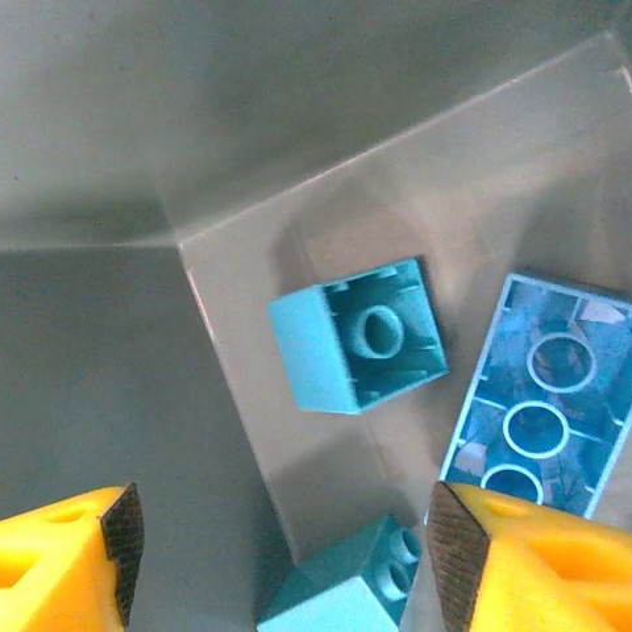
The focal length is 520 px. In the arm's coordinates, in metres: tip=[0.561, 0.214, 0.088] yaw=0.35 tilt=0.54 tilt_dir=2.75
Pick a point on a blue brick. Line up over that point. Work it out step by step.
Blue brick: pixel (353, 586)
Where the gripper would land: (370, 416)
Error right in the image: about 0.003 m
Error up in the image: about -0.035 m
Image right, in the arm's axes = (cos(yaw), sin(yaw)) = (cos(0.35), sin(0.35)) = (0.939, 0.343)
Image up, in the arm's axes = (-sin(yaw), cos(yaw)) = (-0.343, 0.939)
Move = error right * image right + error up * image up = 0.003 * (0.939, 0.343) + (-0.035) * (-0.343, 0.939) = (0.015, -0.032) m
New position = tip + move = (0.561, 0.214) + (0.015, -0.032) = (0.576, 0.182) m
Length of the move = sqrt(0.015^2 + (-0.032)^2) = 0.035 m
Lined up already (within 0.02 m)? 0.035 >= 0.02, so no
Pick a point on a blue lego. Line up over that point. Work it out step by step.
Blue lego: pixel (356, 336)
Where the gripper would land: (370, 416)
Error right in the image: about 0.001 m
Error up in the image: about 0.025 m
Image right, in the arm's axes = (cos(yaw), sin(yaw)) = (cos(0.35), sin(0.35)) = (0.939, 0.343)
Image up, in the arm's axes = (-sin(yaw), cos(yaw)) = (-0.343, 0.939)
Move = error right * image right + error up * image up = 0.001 * (0.939, 0.343) + 0.025 * (-0.343, 0.939) = (-0.008, 0.024) m
New position = tip + move = (0.561, 0.214) + (-0.008, 0.024) = (0.553, 0.238) m
Length of the move = sqrt((-0.008)^2 + 0.024^2) = 0.025 m
Lined up already (within 0.02 m)? 0.025 >= 0.02, so no
